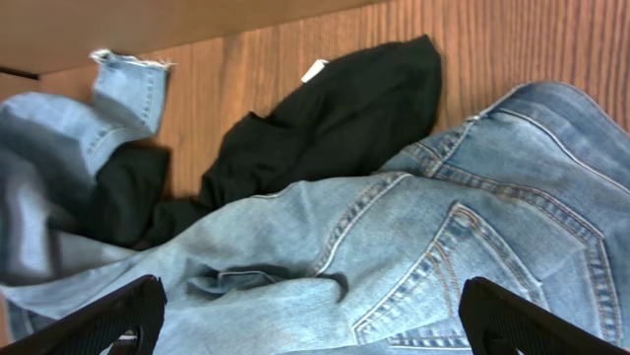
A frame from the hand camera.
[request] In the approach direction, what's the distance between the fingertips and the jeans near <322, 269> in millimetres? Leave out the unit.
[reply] 126
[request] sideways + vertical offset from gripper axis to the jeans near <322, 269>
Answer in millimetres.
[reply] right by 7 / down by 100
